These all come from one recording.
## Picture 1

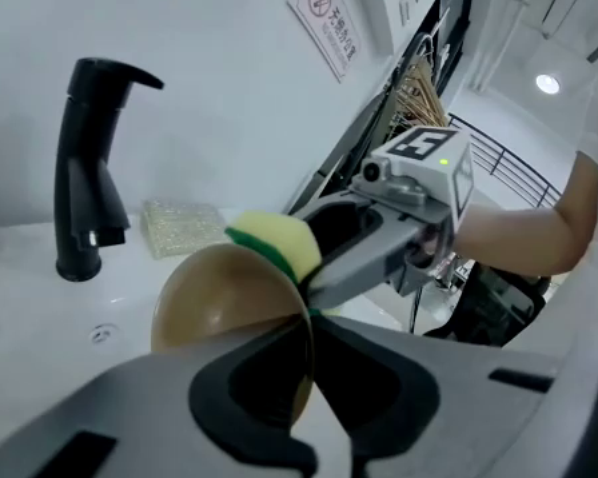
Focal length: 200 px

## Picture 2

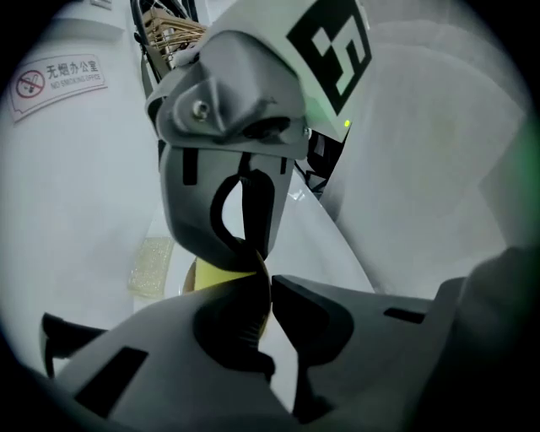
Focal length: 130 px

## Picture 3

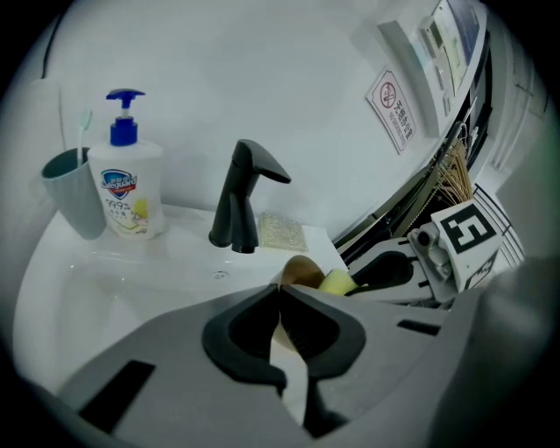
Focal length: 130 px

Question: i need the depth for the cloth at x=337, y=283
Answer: 13.9 cm.

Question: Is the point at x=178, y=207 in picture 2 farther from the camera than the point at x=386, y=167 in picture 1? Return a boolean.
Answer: False

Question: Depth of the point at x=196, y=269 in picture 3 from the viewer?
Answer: 18.5 cm.

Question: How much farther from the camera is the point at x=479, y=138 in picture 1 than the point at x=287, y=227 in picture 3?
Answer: 275.0 cm.

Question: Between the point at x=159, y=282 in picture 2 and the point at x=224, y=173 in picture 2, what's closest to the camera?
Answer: The point at x=224, y=173 in picture 2.

